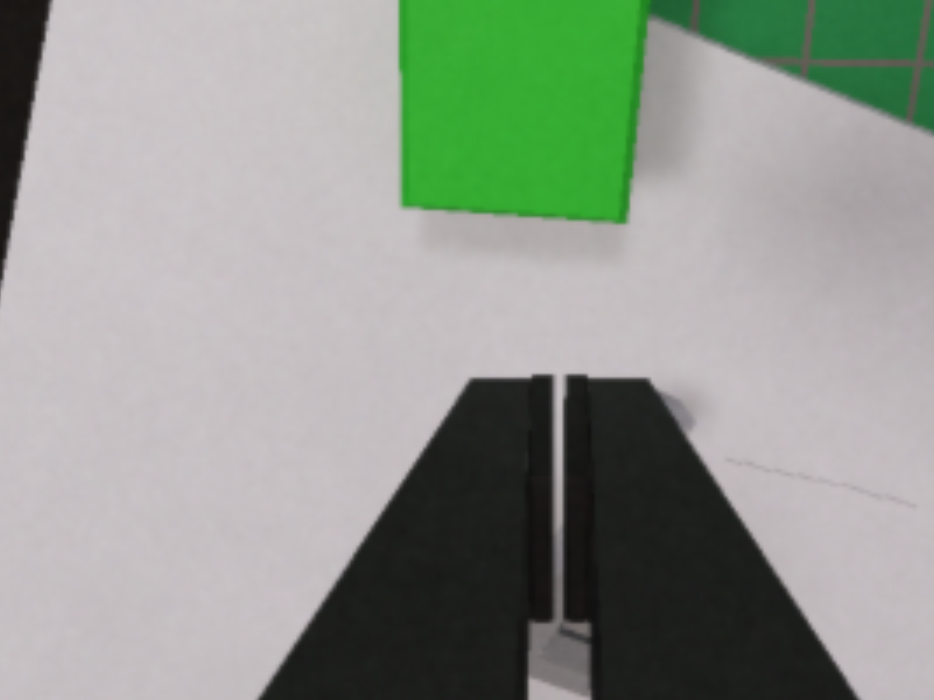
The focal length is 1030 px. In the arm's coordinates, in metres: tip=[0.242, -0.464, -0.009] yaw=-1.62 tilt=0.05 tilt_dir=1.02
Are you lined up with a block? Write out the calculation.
Block: pixel (519, 64)
Where the gripper would land: (575, 203)
Offset right in the picture ≈ -0.007 m
Offset up in the picture ≈ 0.025 m
Picture right, in the arm's axes = (cos(yaw), sin(yaw)) = (cos(-1.62), sin(-1.62)) = (-0.049, -0.999)
Picture up, in the arm's axes = (-sin(yaw), cos(yaw)) = (0.999, -0.049)
Move = offset right × picture right + offset up × picture up = -0.007 × (-0.049, -0.999) + 0.025 × (0.999, -0.049) = (0.025, 0.006) m
Target = tip + move = (0.242, -0.464) + (0.025, 0.006) = (0.267, -0.458) m
Length of the move = √(0.025² + 0.006²) = 0.026 m
Lined up (within 0.02 m)? 0.026 ≥ 0.02, so no
